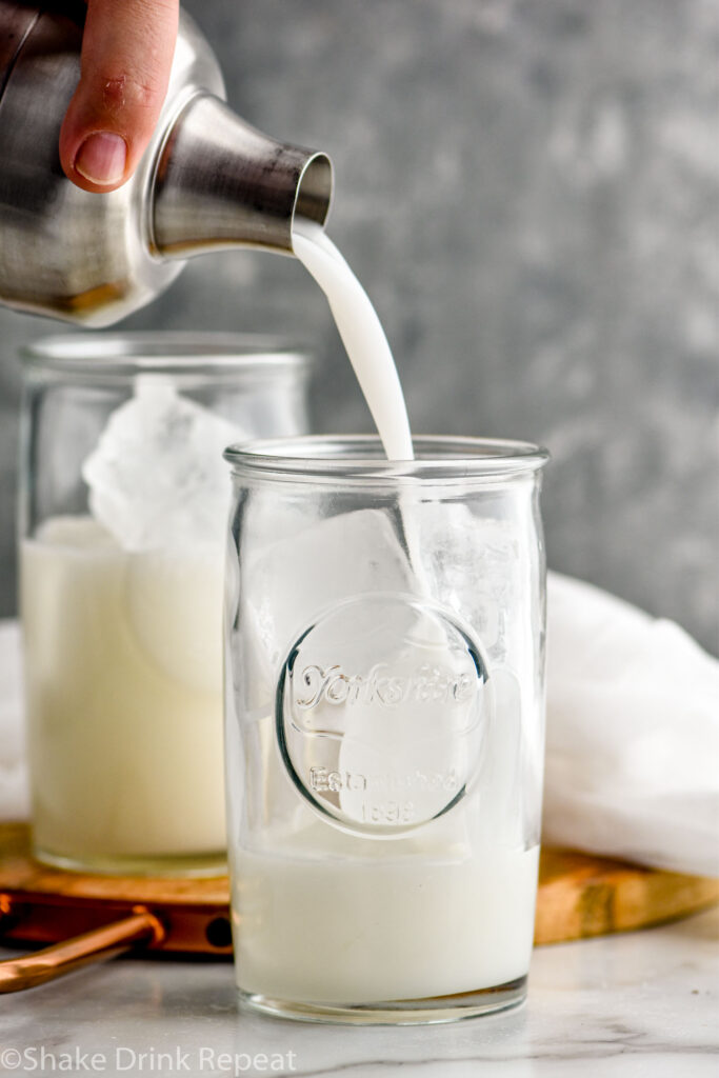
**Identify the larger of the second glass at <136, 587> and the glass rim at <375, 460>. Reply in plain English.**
The bigger of the two, the second glass at <136, 587> or the glass rim at <375, 460>, is the second glass.

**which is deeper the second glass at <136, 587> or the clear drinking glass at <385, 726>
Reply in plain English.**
Given the second glass at <136, 587> and the clear drinking glass at <385, 726>, the farther one from the lens is the second glass.

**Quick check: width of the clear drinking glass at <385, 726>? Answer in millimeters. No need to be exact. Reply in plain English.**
For the clear drinking glass at <385, 726>, the width is 73 millimeters.

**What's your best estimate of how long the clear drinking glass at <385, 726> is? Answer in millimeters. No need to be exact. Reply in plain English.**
The longest measurement of the clear drinking glass at <385, 726> is around 134 millimeters.

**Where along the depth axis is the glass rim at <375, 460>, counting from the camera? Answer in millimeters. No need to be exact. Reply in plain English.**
In this image, the depth of the glass rim at <375, 460> is roughly 495 millimeters.

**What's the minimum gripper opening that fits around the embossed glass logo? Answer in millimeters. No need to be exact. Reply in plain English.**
From the image, the width of the embossed glass logo is estimated at 55 millimeters.

